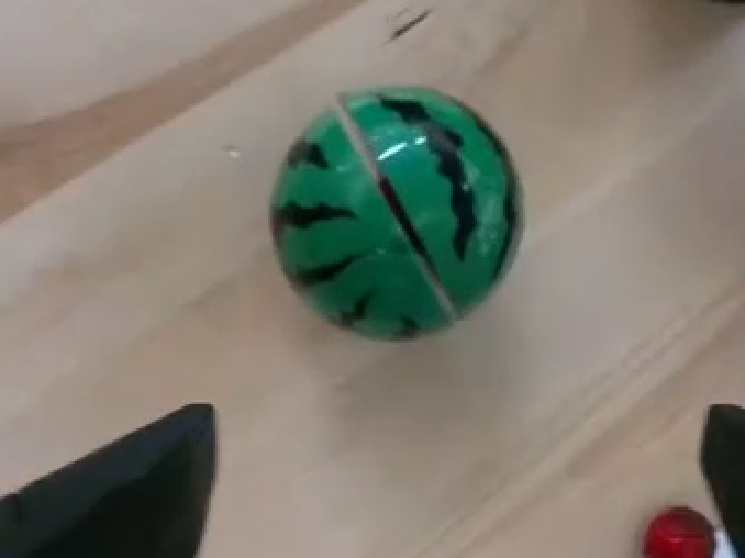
The watermelon ball at pixel <398, 194> — how wide is it in reality in inches? No need to be exact.
Answer: ~2 inches.
What's the distance from my viewpoint to the watermelon ball at pixel <398, 194> in inches? No need to be exact.
Answer: ~6 inches.
